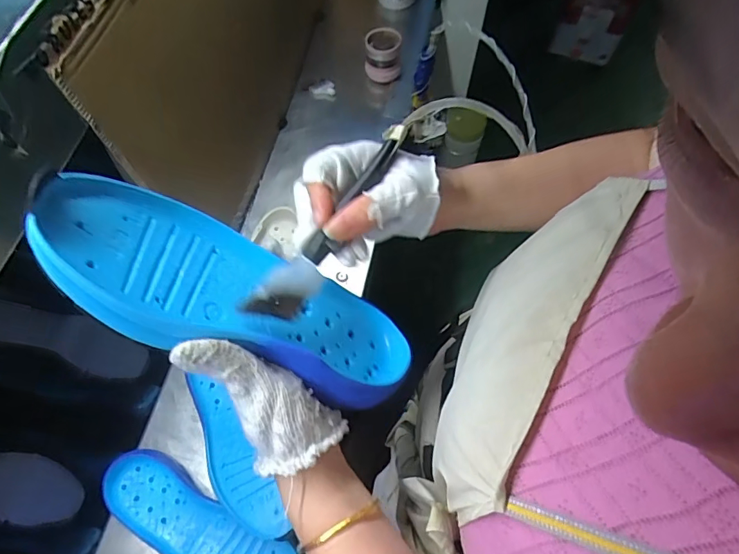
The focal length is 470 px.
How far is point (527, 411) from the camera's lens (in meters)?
0.233

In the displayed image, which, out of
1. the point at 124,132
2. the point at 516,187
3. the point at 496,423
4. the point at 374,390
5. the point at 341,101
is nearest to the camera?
the point at 496,423

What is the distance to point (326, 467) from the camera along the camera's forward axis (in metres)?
0.315

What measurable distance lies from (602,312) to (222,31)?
102.6 cm

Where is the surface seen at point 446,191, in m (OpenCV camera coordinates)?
(0.054, -0.060, 0.329)

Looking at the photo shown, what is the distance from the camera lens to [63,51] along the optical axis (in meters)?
0.364

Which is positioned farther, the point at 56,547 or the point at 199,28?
the point at 199,28

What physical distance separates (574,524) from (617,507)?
0.019 meters

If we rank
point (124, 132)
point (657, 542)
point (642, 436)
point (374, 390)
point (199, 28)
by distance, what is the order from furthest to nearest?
point (124, 132), point (199, 28), point (374, 390), point (642, 436), point (657, 542)

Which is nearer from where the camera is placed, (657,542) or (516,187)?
(657,542)

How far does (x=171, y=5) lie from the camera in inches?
38.05

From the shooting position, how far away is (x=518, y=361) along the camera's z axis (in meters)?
0.252

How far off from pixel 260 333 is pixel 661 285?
226mm

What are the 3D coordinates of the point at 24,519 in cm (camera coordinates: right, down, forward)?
(-43.8, 30.8, 59.4)

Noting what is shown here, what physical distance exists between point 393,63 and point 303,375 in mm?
746

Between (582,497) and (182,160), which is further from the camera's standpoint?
(182,160)

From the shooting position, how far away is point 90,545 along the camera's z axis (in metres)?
0.609

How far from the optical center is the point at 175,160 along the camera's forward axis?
1.551m

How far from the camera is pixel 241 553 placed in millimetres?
544

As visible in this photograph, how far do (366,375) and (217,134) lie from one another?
129.8cm

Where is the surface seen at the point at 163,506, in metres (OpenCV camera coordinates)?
(-0.247, 0.274, 0.560)

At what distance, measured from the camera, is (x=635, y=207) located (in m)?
0.263

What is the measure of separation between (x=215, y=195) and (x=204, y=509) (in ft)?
4.440
